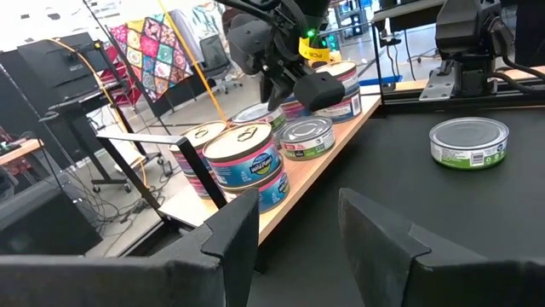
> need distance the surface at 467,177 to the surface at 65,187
2.55 m
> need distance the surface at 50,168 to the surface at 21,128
0.85 m
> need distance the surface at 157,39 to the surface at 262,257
5.94 m
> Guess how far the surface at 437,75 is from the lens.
0.57 m
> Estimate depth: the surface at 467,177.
0.34 m
